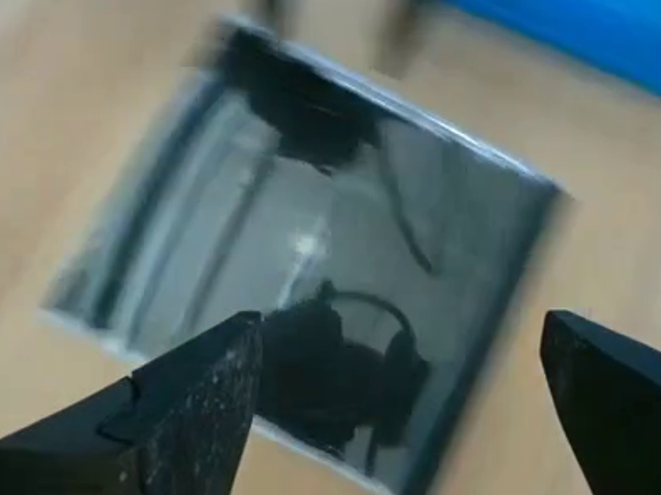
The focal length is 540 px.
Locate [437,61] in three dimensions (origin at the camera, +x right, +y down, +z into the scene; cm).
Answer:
(4.3, -7.5, 21.5)

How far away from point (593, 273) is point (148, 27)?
0.196 metres

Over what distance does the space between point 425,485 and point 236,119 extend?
14.8 cm

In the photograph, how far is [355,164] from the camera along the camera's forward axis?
20.4 centimetres

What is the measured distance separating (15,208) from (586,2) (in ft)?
0.766

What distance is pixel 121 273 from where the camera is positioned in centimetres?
19.0

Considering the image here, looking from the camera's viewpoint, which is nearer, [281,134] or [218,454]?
[218,454]

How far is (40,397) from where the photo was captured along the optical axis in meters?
0.182

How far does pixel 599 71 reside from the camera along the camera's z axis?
0.723 feet

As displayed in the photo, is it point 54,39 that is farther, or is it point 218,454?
point 54,39

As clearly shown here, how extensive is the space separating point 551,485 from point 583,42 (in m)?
0.170

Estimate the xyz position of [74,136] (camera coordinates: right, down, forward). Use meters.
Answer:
(-0.094, -0.041, 0.199)

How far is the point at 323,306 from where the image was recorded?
0.194m

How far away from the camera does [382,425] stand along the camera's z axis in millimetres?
188

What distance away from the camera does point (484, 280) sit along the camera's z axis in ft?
0.657

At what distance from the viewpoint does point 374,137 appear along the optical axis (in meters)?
0.206

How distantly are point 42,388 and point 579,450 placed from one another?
0.167 meters

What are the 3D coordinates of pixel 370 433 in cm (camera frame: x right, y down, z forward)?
(1.4, 6.4, 18.7)

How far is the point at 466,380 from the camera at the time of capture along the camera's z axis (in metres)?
0.194

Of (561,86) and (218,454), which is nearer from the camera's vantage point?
(218,454)

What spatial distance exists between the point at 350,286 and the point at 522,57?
11.8cm
